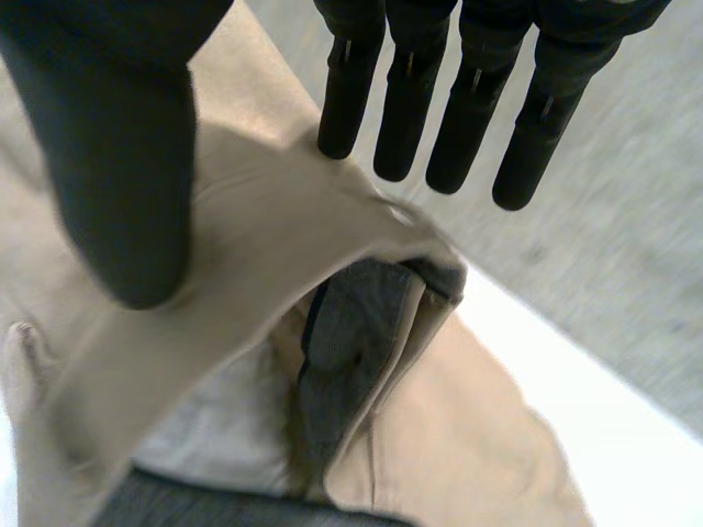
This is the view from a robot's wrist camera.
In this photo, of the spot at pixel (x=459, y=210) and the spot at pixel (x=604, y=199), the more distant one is the spot at pixel (x=459, y=210).
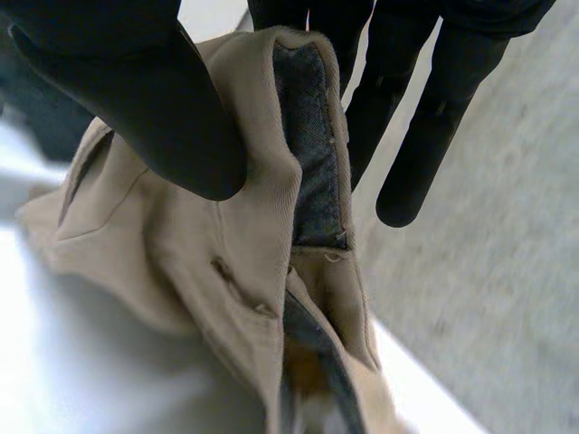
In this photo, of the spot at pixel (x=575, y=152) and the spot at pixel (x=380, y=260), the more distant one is the spot at pixel (x=380, y=260).
